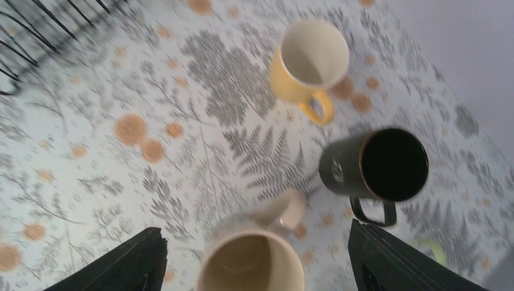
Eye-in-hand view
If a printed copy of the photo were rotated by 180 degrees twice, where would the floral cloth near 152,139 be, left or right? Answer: left
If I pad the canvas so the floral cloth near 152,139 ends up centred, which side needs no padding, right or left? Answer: right
